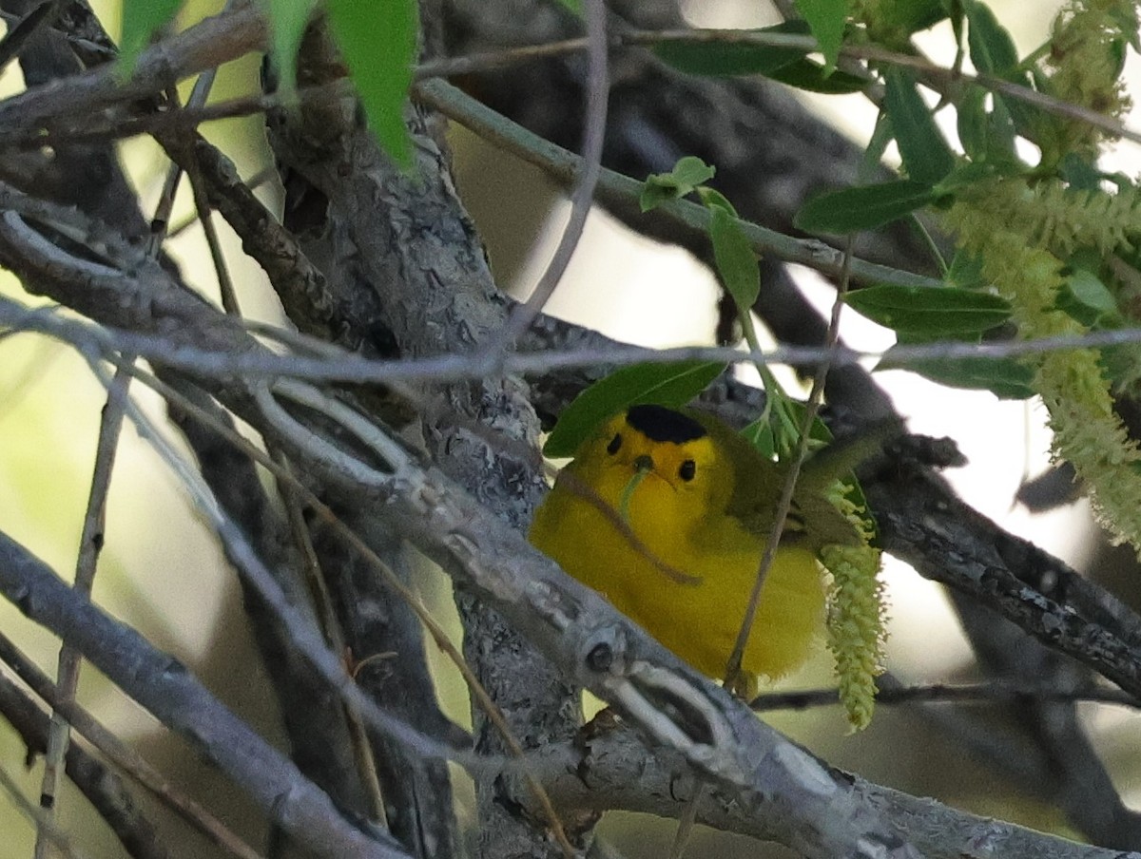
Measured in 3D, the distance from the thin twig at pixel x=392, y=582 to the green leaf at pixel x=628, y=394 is 9.3 cm.
